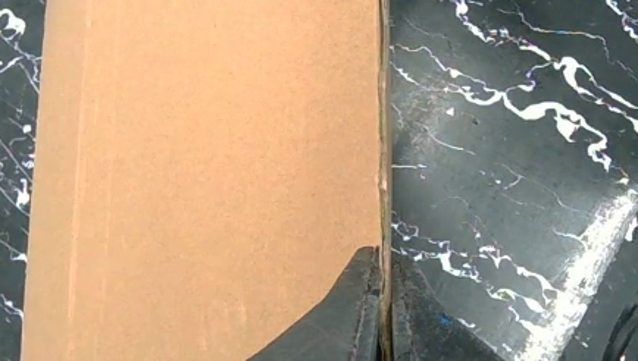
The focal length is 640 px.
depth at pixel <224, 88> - 19 centimeters
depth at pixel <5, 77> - 55 centimeters
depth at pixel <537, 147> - 48 centimeters
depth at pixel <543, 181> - 47 centimeters
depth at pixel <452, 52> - 50 centimeters
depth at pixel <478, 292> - 46 centimeters
